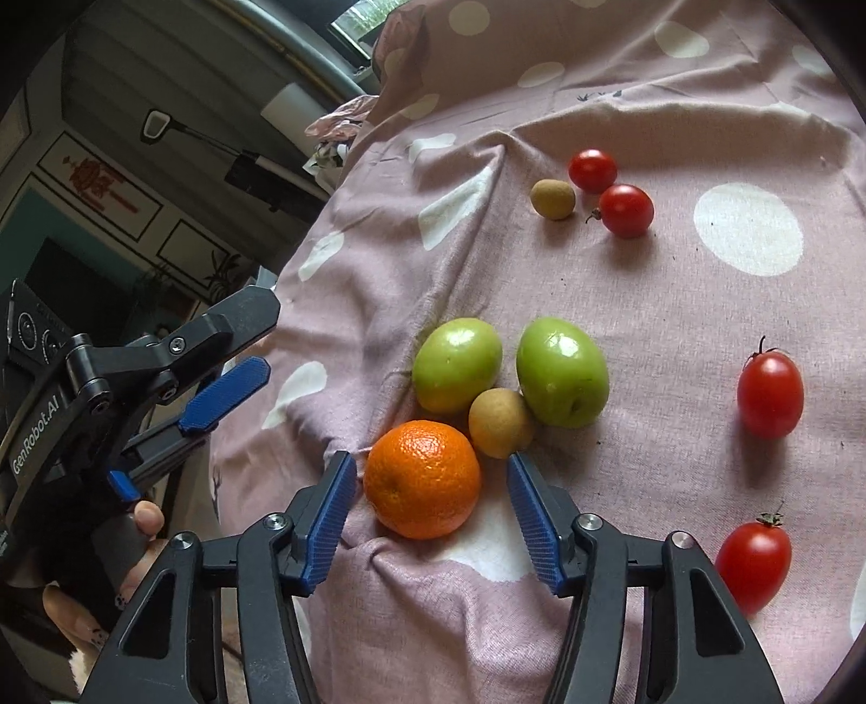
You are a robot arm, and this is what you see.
Moving the pink dotted cloth at [677, 304] toward the small tan fruit at [501, 423]: up or down, as seen in the picture?
(A) up
(B) down

(B)

In this photo, with respect to the pink dotted cloth at [677, 304], does the orange at [422, 480] appear left or right?
(A) left
(B) right

(A)

To get the pink dotted cloth at [677, 304] to the orange at [422, 480], which way does it have to go in the frame: down or up?
(A) up
(B) down

(B)

Is the orange at [422, 480] narrower than 30 mm or not?
(A) No
(B) Yes

(A)

Compared to the small tan fruit at [501, 423], does the pink dotted cloth at [677, 304] lie to the left or the right in this wrist-camera image?
(A) left
(B) right

(B)

